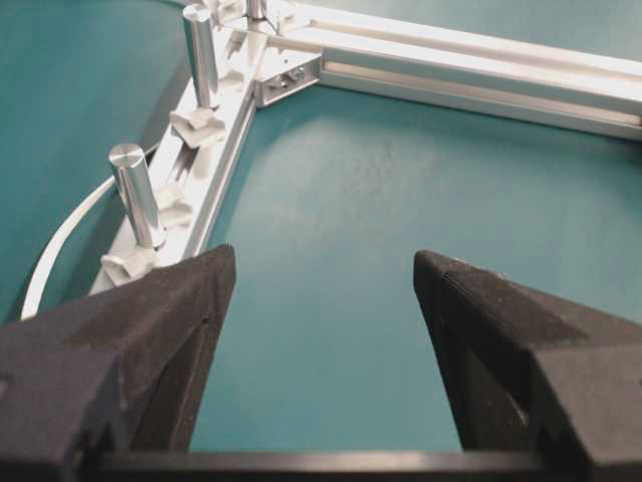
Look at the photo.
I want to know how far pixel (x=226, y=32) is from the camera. 338 mm
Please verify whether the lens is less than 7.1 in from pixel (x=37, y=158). no
